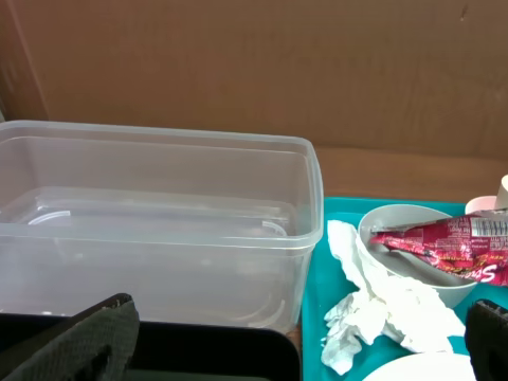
Approach-axis distance from fingertips to the white tissue @ column 395, row 307, please.
Options: 125 millimeters | 75 millimeters
Answer: 125 millimeters
How far would my fingertips travel in a straight line to get to the bowl @ column 402, row 265?
Options: 422 millimeters | 685 millimeters | 260 millimeters
Answer: 260 millimeters
quick check: the white tissue @ column 395, row 307 left or right of the tool tip
Options: right | left
Answer: right
